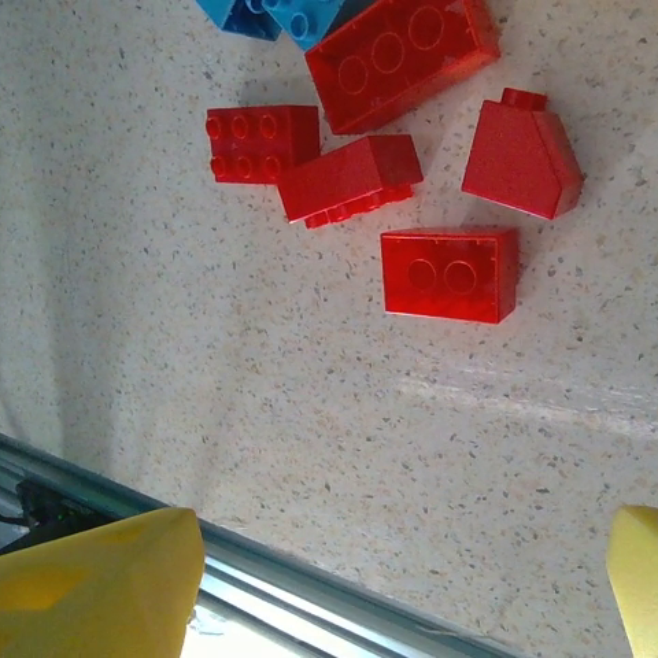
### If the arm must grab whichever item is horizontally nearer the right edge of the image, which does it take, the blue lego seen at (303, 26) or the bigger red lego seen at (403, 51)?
The bigger red lego.

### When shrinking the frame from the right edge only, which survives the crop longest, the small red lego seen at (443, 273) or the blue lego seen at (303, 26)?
The blue lego.

